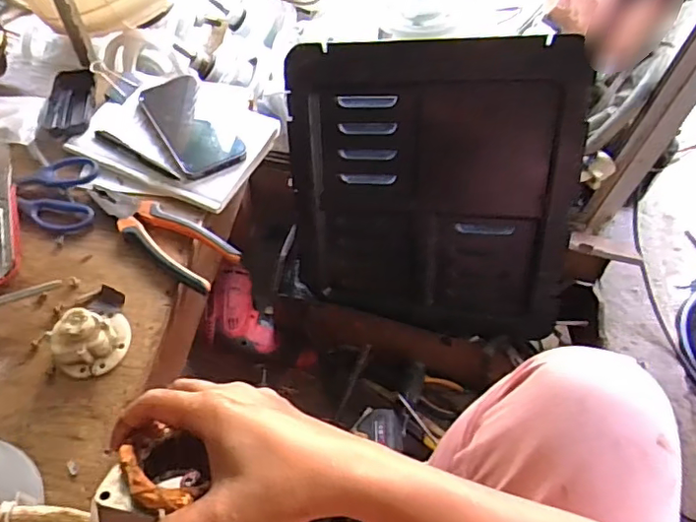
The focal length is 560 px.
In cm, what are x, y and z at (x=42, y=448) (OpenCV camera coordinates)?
(-26.7, 16.4, 47.1)

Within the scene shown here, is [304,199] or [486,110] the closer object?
[486,110]

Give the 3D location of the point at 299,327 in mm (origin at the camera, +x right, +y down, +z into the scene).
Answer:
(-71, 98, 815)

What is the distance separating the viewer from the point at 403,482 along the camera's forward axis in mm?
281

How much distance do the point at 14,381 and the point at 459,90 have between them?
0.546 metres

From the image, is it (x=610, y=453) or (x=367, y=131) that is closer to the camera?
(x=610, y=453)

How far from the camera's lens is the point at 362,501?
27.6 centimetres

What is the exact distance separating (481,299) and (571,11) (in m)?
0.386

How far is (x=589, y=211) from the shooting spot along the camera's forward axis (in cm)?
79.5

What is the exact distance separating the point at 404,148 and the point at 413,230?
0.109 meters

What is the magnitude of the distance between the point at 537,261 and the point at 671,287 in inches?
19.78

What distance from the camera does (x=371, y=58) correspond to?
64.1 cm

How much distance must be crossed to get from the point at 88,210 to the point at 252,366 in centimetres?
35.0

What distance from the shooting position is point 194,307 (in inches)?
24.12

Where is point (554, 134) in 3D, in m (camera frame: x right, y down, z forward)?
(0.225, -0.138, 0.622)

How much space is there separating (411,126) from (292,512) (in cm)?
49.2

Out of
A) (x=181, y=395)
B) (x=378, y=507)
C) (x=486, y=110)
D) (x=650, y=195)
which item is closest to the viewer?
(x=378, y=507)

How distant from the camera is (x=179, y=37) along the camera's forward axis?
3.046ft

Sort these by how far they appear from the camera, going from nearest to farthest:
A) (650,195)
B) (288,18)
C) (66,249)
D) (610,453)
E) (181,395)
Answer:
1. (181,395)
2. (610,453)
3. (66,249)
4. (288,18)
5. (650,195)

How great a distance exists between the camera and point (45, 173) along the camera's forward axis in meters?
0.613

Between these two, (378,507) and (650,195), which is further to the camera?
(650,195)

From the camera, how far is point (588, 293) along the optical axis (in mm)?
803

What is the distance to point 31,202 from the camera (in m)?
0.593
